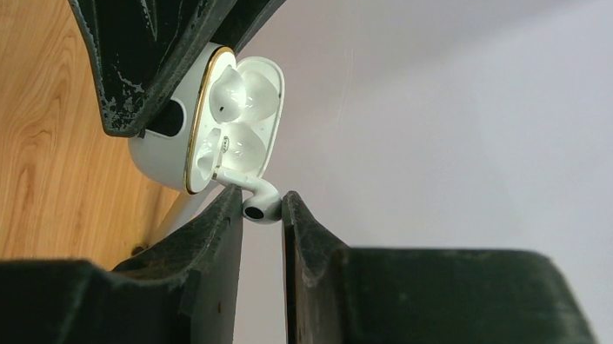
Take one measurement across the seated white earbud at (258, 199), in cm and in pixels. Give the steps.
True size ≈ 2.5 cm
Edge pixels: (234, 170), (275, 220)
Size in pixels = sqrt((275 - 234)^2 + (220 - 170)^2) = 65 px
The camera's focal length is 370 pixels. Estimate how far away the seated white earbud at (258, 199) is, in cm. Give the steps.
Depth = focal length * true size / size in pixels = 370 * 2.5 / 65 = 14.2 cm
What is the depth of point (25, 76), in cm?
38.5
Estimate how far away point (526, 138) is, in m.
0.540
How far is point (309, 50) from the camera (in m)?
0.674
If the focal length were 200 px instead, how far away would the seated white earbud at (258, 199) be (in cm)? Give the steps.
Depth = focal length * true size / size in pixels = 200 * 2.5 / 65 = 7.7 cm
